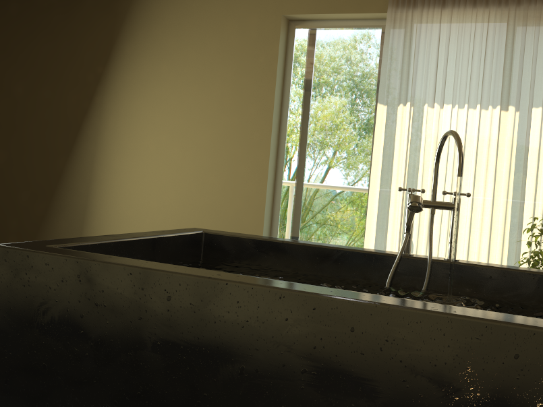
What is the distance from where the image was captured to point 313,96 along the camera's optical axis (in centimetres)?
481

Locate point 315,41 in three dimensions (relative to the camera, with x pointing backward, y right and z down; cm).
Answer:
(-480, 36, -132)

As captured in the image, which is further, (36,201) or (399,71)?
(36,201)

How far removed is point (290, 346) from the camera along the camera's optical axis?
1.30m

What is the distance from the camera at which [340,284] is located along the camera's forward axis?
2108 mm

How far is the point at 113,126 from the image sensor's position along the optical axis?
5333 mm

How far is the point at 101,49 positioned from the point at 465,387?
495 cm

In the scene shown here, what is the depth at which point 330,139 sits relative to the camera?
4.75 metres

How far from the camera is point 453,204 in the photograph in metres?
2.14

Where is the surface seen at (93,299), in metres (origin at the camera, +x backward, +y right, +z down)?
(-1.50, -0.43, 0.23)

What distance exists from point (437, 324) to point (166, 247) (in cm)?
127

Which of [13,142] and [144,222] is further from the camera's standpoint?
[13,142]

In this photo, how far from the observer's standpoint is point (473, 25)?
4.14m

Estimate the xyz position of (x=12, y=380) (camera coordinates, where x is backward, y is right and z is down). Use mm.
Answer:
(-1591, -665, 454)

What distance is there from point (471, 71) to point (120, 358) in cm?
346

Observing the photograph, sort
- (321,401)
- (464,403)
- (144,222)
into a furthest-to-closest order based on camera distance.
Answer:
(144,222) > (321,401) > (464,403)

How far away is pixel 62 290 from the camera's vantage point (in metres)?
1.53

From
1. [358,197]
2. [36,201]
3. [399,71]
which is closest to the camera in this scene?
[399,71]

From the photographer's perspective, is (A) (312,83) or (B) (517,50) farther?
(A) (312,83)

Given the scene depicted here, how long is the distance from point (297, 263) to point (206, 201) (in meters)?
2.75

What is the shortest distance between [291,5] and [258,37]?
37 cm

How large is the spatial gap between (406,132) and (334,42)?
100 cm

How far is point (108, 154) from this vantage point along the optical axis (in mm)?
5353
